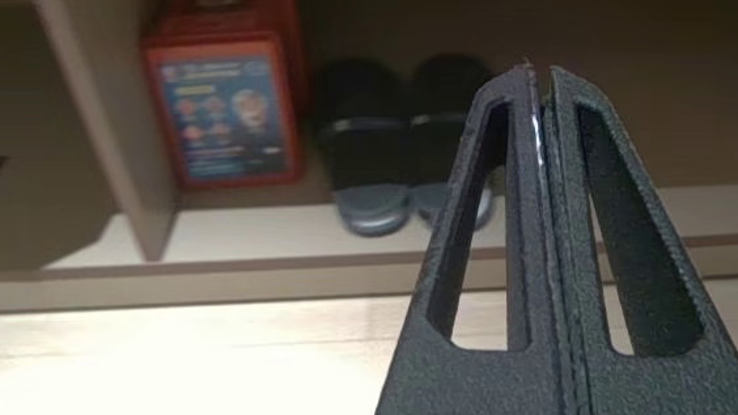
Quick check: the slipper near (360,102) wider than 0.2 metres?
no
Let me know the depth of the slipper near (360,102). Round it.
roughly 1.01 metres
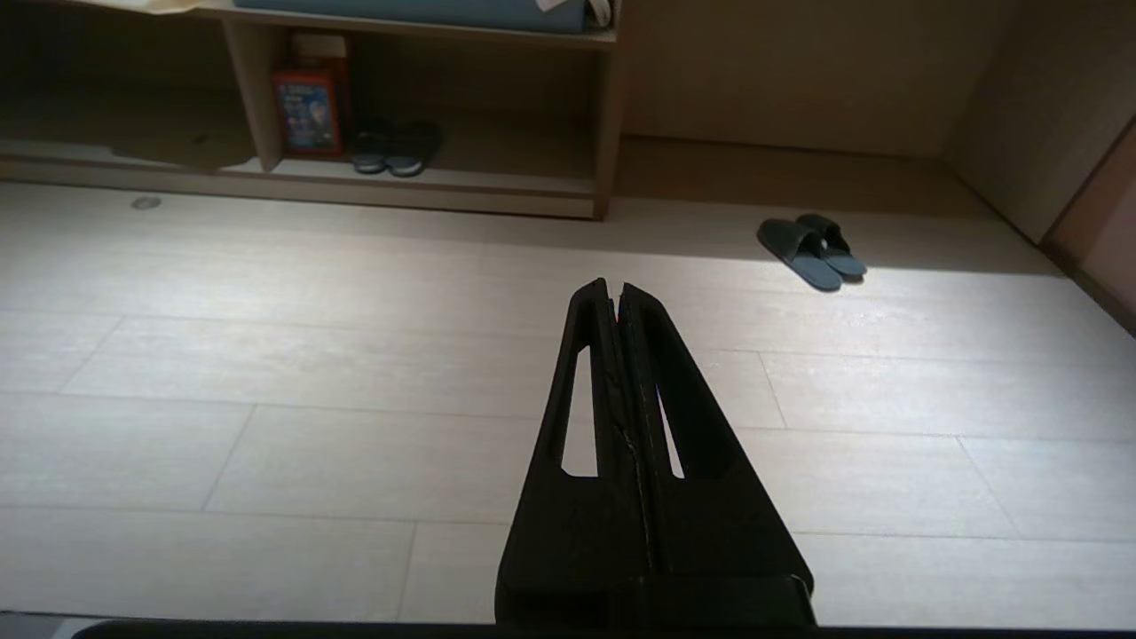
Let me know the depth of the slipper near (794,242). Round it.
roughly 1.38 metres
